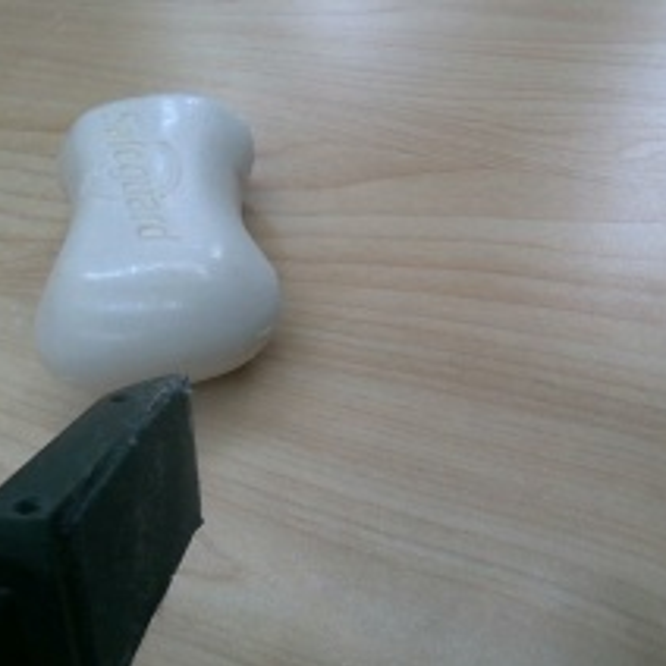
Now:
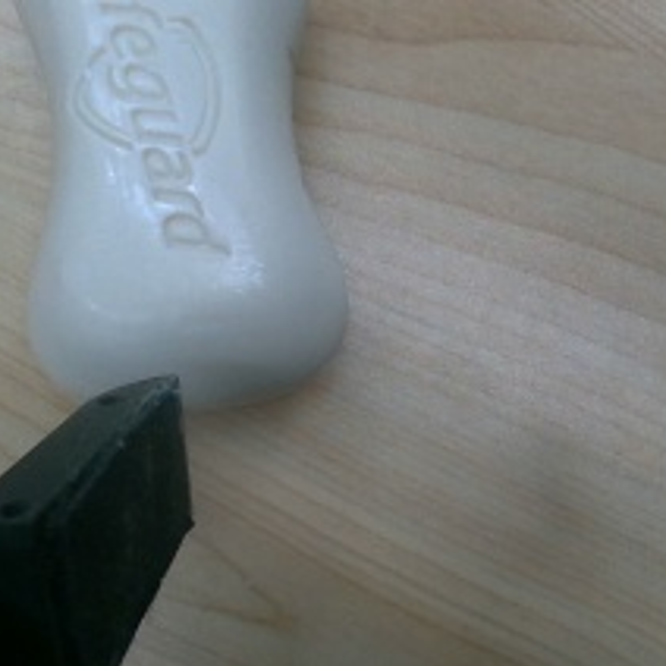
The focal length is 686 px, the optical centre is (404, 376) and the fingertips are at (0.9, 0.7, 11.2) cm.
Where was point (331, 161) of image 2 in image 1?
[279, 254]
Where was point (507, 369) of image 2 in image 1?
[430, 355]
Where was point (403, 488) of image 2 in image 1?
[349, 451]
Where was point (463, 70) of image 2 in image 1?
[371, 195]
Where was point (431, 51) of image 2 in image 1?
[348, 189]
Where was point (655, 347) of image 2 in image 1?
[554, 324]
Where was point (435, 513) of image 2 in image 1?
[378, 466]
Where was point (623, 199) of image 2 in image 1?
[503, 242]
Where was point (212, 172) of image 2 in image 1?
[173, 204]
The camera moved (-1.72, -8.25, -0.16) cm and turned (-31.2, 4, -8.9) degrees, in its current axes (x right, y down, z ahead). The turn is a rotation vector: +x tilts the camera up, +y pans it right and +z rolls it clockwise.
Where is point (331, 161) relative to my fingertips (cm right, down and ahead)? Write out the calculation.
Match in image 1: (279, 254)
Lens distortion: small
Without the rotation = (279, 254) rotated by (31.2, -4, 8.9) degrees = (242, -265)
Disparity in y = -265 - 161 = -426 px
Pixels from centre = -265 - 376 = -641 px
Depth = (focal length × move down - pixels from centre × move ahead) / disparity = (686 × (-8.25) - (-641) × (-0.16)) / (-426) = (-5659.5 - 102.56) / (-426) = -5762.06 / (-426) = 13.5 cm
Right of the camera = (x - centre x) × depth / focal length = (331 - 404) × 13.5 / 686 = -1.4 cm
Down from the camera = (y - centre y) × depth / focal length = (161 - 376) × 13.5 / 686 = -4.2 cm
From the fingertips = (right, down, depth) - fingertips = (-1.4, -4.2, 13.5) - (0.9, 0.7, 11.2) = (-2.3, -4.9, 2.3) cm
Between the fingers? no
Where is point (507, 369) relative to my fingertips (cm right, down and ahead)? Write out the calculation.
Match in image 1: (430, 355)
Lens distortion: small
Without the rotation = (430, 355) rotated by (31.2, -4, 8.9) degrees = (418, -65)
Disparity in y = -65 - 369 = -434 px
Pixels from centre = -65 - 376 = -441 px
Depth = (focal length × move down - pixels from centre × move ahead) / disparity = (686 × (-8.25) - (-441) × (-0.16)) / (-434) = (-5659.5 - 70.56) / (-434) = -5730.06 / (-434) = 13.2 cm
Right of the camera = (x - centre x) × depth / focal length = (507 - 404) × 13.2 / 686 = 2.0 cm
Down from the camera = (y - centre y) × depth / focal length = (369 - 376) × 13.2 / 686 = -0.1 cm
From the fingertips = (right, down, depth) - fingertips = (2.0, -0.1, 13.2) - (0.9, 0.7, 11.2) = (1.1, -0.8, 2.0) cm
Between the fingers? no
